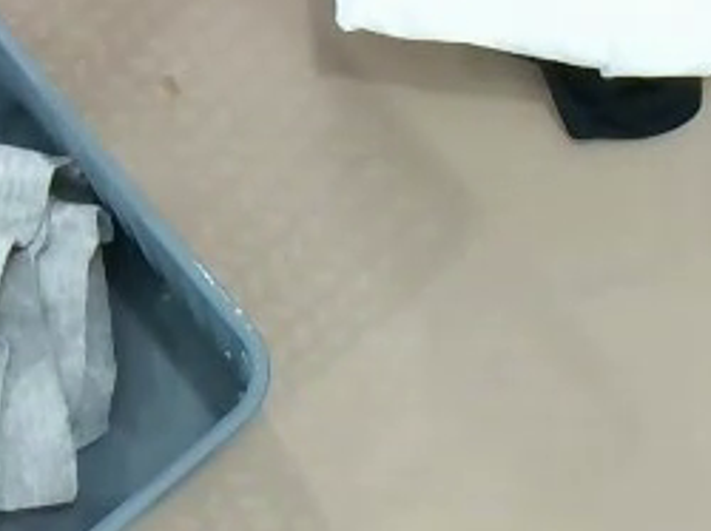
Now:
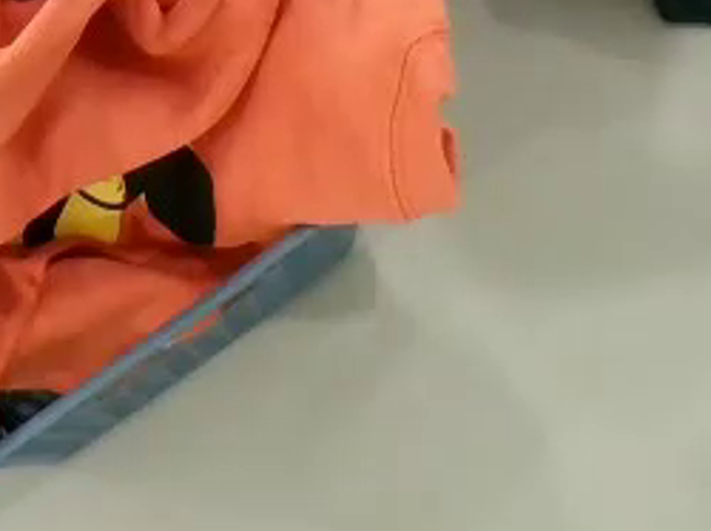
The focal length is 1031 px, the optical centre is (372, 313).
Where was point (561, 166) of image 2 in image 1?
[467, 309]
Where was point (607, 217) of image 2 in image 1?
[518, 361]
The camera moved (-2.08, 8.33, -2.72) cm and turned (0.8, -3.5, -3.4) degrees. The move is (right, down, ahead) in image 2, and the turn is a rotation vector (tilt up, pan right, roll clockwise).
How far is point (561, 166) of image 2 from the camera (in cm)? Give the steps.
Same point in image 1: (467, 309)
Lens distortion: small
With the camera's turn undone = (467, 309) rotated by (-0.8, 3.5, 3.4) degrees = (531, 331)
Parallax in y = 331 − 166 = 165 px
Pixels from centre = 331 − 313 = 18 px
Depth = (focal length × move down − pixels from centre × move ahead) / parallax = (1031 × 8.33 − 18 × (-2.72)) / 165 = (8588.23 − (-48.96)) / 165 = 8637.19 / 165 = 52.3 cm
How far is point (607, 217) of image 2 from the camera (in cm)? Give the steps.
Same point in image 1: (518, 361)
Lens distortion: small
With the camera's turn undone = (518, 361) rotated by (-0.8, 3.5, 3.4) degrees = (579, 387)
Parallax in y = 387 − 217 = 170 px
Pixels from centre = 387 − 313 = 74 px
Depth = (focal length × move down − pixels from centre × move ahead) / parallax = (1031 × 8.33 − 74 × (-2.72)) / 170 = (8588.23 − (-201.28)) / 170 = 8789.51 / 170 = 51.7 cm
